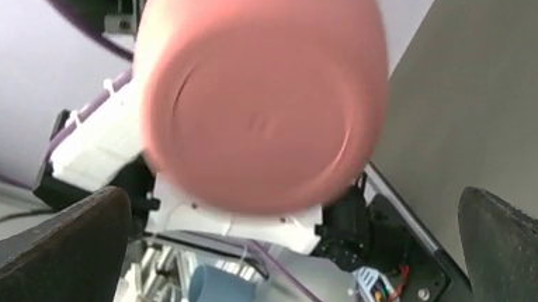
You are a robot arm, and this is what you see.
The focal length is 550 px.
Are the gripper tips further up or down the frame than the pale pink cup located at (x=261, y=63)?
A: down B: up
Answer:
A
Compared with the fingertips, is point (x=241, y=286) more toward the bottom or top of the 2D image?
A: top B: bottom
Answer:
B
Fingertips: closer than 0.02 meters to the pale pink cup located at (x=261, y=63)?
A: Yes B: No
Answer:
B
